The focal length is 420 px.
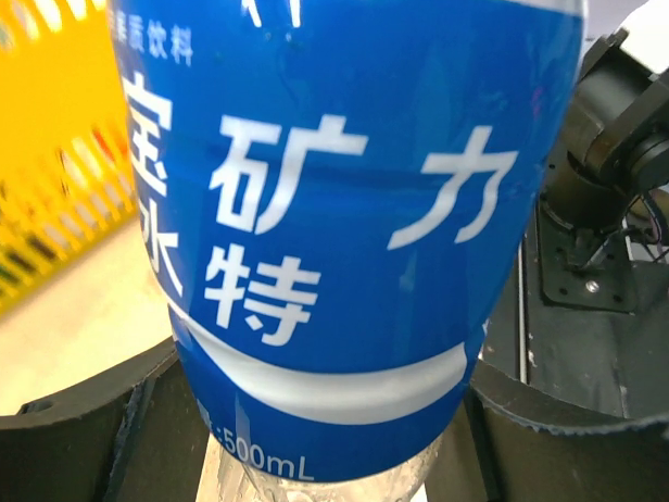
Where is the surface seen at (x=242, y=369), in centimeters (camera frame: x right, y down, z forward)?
(-1.4, 1.8, 6.3)

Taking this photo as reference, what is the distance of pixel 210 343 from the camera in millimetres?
63

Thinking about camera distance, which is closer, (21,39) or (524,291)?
(21,39)

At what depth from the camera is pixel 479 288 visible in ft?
0.197

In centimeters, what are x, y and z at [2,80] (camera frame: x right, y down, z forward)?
(-20.7, -10.6, 26.4)

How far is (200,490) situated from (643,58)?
1.081 ft

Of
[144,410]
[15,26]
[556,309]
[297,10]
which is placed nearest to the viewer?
[297,10]

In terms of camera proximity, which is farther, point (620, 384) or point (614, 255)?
point (614, 255)

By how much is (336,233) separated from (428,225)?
0.011 m

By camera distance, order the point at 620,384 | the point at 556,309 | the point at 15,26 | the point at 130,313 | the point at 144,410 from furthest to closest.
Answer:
the point at 130,313 → the point at 556,309 → the point at 620,384 → the point at 15,26 → the point at 144,410

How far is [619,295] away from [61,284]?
47.8 cm

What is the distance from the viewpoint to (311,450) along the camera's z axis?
67mm

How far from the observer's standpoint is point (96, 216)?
0.379 meters

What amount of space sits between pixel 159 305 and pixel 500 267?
35.3cm

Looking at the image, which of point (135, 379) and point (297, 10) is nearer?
point (297, 10)

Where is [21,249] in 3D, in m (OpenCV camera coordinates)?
(-0.252, -0.001, 0.339)

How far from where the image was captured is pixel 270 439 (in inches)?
2.69

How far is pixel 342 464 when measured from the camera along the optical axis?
6.8 centimetres

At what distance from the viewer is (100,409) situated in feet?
0.231

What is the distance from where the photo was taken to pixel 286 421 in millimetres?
65

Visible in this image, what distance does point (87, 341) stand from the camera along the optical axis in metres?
0.350

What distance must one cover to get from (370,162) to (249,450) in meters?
0.055

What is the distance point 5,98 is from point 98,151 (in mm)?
77
